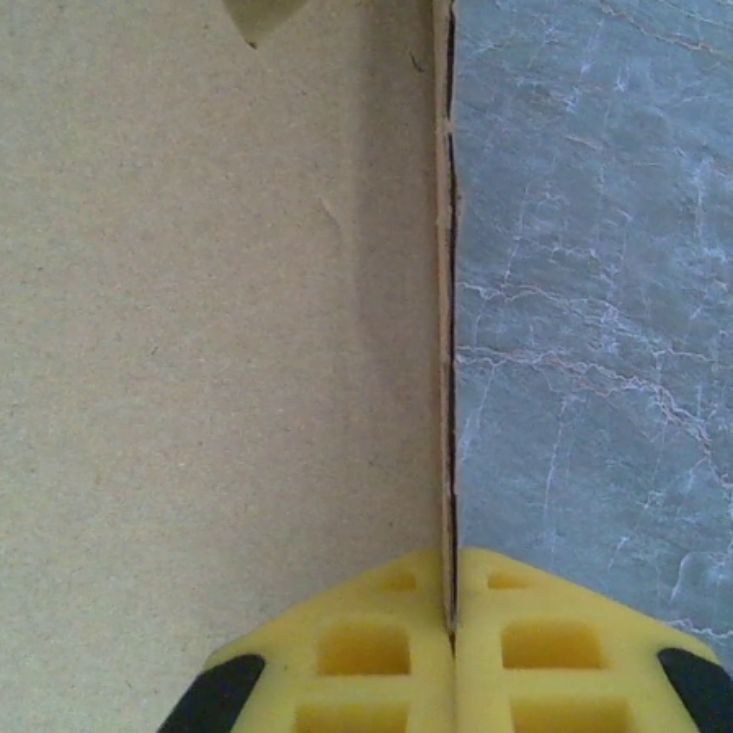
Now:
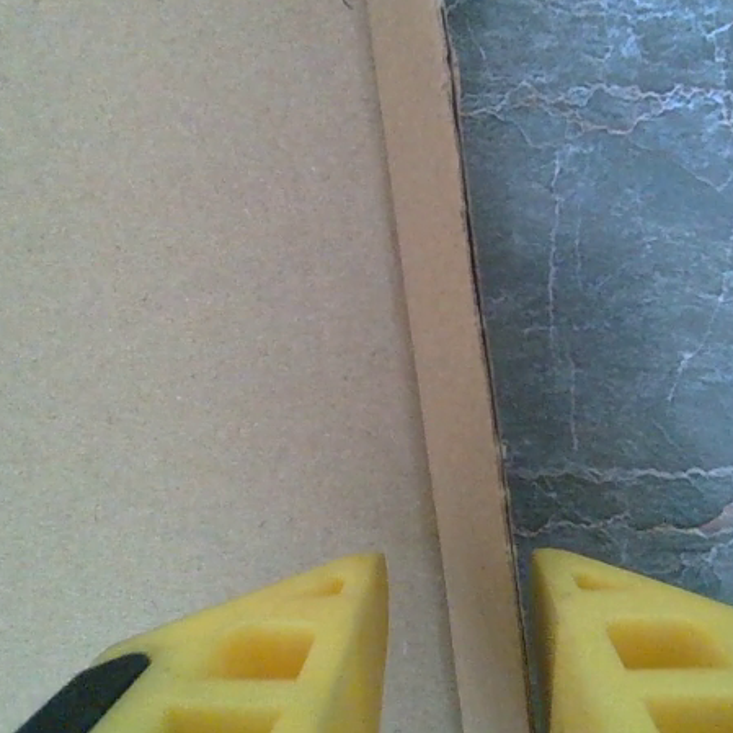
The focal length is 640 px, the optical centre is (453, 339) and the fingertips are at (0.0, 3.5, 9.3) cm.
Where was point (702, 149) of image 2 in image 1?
[644, 415]
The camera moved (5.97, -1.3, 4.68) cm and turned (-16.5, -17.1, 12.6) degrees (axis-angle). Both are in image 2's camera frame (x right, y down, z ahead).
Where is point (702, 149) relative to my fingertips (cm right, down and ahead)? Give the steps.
Match in image 1: (644, 415)
Lens distortion: small
Without the rotation = (644, 415) rotated by (16.5, 17.1, -12.6) degrees = (879, 151)
Parallax in x = 879 - 702 = 177 px
Pixels from centre = 879 - 453 = 426 px
Depth = (focal length * move right - pixels from centre * move ahead) / parallax = (640 * 5.97 - 426 * 4.68) / 177 = (3820.8 - 1993.68) / 177 = 1827.12 / 177 = 10.3 cm
Right of the camera = (x - centre x) * depth / focal length = (702 - 453) * 10.3 / 640 = 4.0 cm
Down from the camera = (y - centre y) * depth / focal length = (149 - 339) * 10.3 / 640 = -3.1 cm
From the fingertips = (right, down, depth) - fingertips = (4.0, -3.1, 10.3) - (0.0, 3.5, 9.3) = (4.0, -6.6, 1.0) cm
Is that point where the fingertips would close? no
